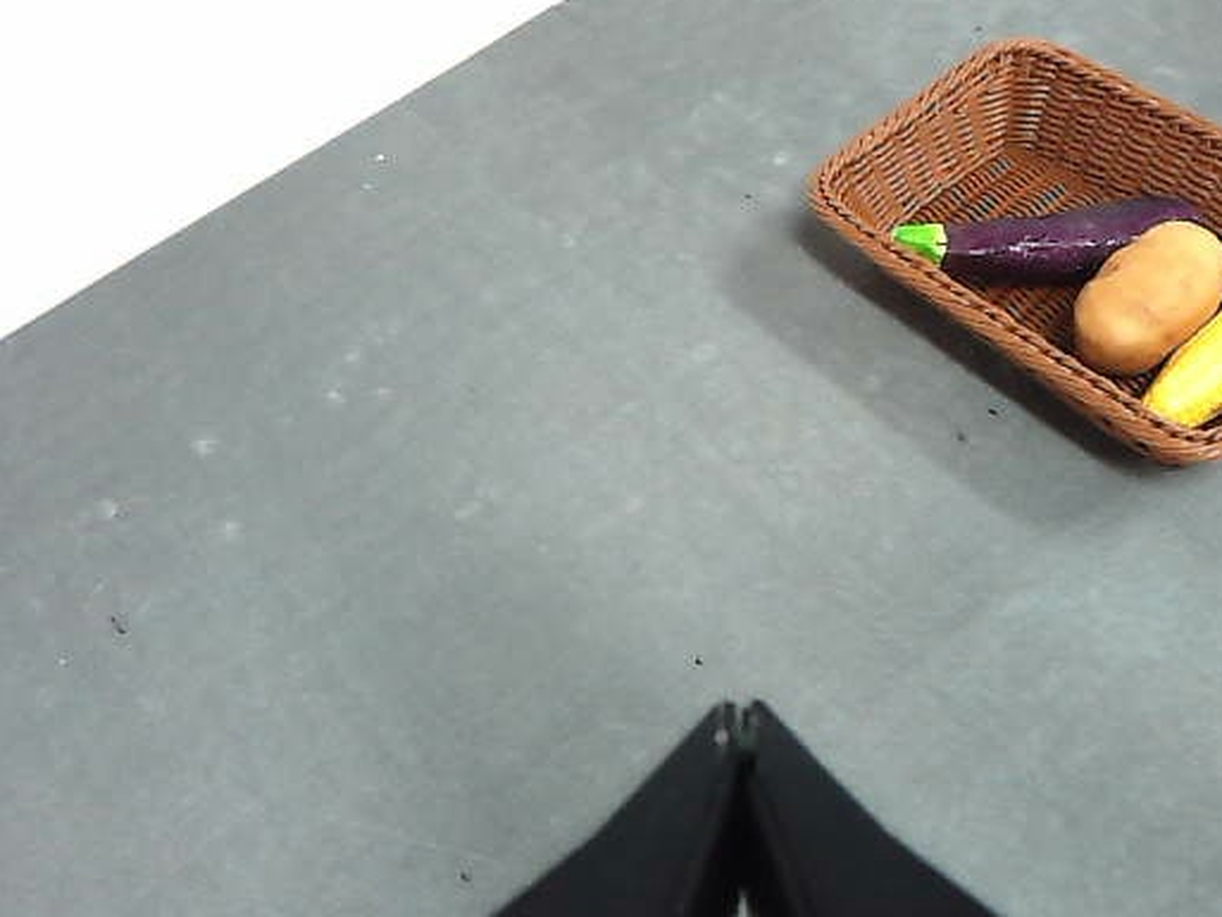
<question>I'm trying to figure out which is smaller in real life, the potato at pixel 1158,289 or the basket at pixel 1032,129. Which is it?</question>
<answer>The potato</answer>
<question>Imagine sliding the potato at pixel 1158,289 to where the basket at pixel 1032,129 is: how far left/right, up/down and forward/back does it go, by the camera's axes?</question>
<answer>1.0 inches left, 5.1 inches up, 5.5 inches forward</answer>
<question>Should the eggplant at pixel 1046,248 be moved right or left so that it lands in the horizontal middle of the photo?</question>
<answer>Left</answer>
